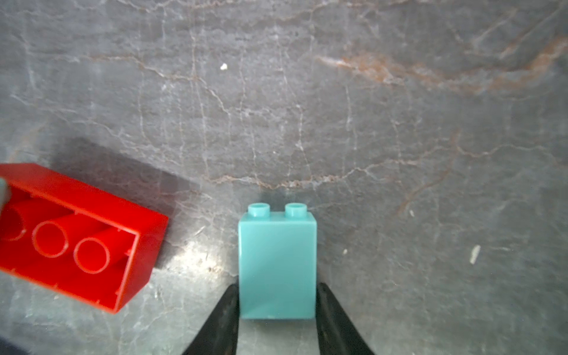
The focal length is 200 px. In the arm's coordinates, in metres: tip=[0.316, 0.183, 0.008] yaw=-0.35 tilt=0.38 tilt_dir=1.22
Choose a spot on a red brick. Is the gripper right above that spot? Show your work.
Red brick: pixel (70, 240)
Spot straight below the gripper: (279, 290)
Offset right in the image ≈ -0.082 m
Offset up in the image ≈ 0.029 m
Image right, in the arm's axes = (cos(yaw), sin(yaw)) = (cos(-0.35), sin(-0.35)) = (0.939, -0.343)
Image up, in the arm's axes = (-sin(yaw), cos(yaw)) = (0.343, 0.939)
Move = offset right · image right + offset up · image up = -0.082 · (0.939, -0.343) + 0.029 · (0.343, 0.939) = (-0.067, 0.055) m
New position = tip + move = (0.316, 0.183) + (-0.067, 0.055) = (0.249, 0.238) m
Length of the move = √((-0.067)² + 0.055²) = 0.087 m
Lined up (within 0.02 m)? 0.087 ≥ 0.02, so no
